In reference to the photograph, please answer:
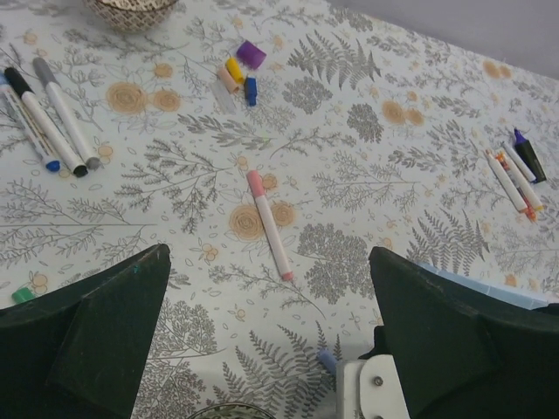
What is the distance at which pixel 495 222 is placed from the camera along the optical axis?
0.50 meters

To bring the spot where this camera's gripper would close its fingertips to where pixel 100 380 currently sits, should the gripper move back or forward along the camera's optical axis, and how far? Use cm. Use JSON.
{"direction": "back", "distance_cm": 5.8}

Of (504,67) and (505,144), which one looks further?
(504,67)

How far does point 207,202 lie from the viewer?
353mm

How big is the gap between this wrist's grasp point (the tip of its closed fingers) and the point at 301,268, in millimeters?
226

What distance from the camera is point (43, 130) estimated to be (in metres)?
0.31

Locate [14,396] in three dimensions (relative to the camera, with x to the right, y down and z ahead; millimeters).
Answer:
(-49, 35, 64)

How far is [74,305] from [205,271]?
25.3cm

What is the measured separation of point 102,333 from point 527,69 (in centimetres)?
87.2

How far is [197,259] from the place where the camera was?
33.2cm

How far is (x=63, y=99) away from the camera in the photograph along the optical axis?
12.80 inches

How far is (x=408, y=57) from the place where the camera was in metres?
0.55

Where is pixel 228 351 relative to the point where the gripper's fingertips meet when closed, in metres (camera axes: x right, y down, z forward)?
(-0.040, 0.110, 0.167)

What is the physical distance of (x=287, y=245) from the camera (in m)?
0.37

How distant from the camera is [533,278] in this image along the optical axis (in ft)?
1.62

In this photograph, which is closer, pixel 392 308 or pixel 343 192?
pixel 392 308

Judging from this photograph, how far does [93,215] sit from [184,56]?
21.4 cm

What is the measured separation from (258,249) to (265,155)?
0.11 m

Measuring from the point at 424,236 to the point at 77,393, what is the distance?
43.9 centimetres

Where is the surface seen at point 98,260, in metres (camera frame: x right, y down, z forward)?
(-0.154, 0.042, 0.301)

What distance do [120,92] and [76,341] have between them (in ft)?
1.10

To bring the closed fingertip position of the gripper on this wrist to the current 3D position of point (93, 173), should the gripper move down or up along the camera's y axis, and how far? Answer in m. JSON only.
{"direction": "up", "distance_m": 0.055}

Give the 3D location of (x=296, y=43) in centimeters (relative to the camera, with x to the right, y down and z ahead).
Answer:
(3.3, -23.4, 47.0)

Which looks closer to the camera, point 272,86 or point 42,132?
point 42,132

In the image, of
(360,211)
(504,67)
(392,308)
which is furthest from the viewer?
(504,67)

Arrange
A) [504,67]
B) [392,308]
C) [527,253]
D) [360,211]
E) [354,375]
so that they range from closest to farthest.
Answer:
[392,308], [354,375], [360,211], [527,253], [504,67]

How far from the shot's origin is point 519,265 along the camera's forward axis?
493mm
